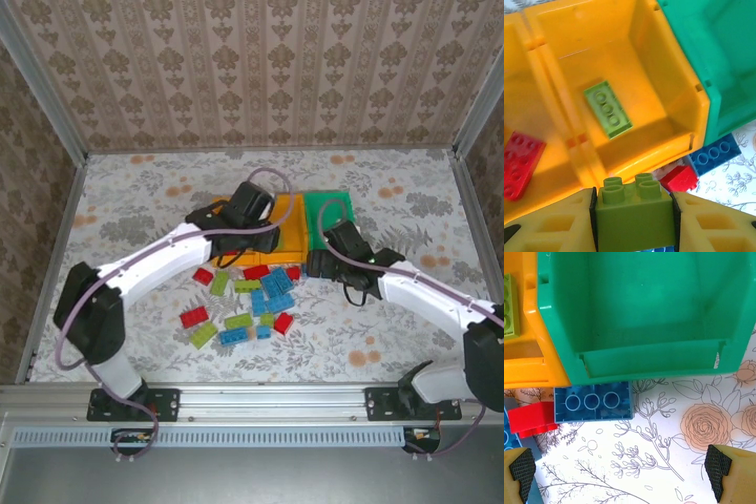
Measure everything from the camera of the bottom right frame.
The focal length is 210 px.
**What's the depth to pixel x=540, y=284?**
About 11.3 centimeters.

**Kindly provide the distance between the blue brick near x=593, y=403 and the green bin near x=658, y=365.**
About 6.0 centimeters.

**Has the red brick near x=532, y=419 got more than 8.3 centimeters of space between it and the camera?**
Yep.

**Which of these is closer to the viewer: pixel x=532, y=495 or the green bin near x=658, y=365?**
The green bin near x=658, y=365.

**What's the z-distance of the blue brick near x=593, y=403 from the camera?**
About 16.3 centimeters.

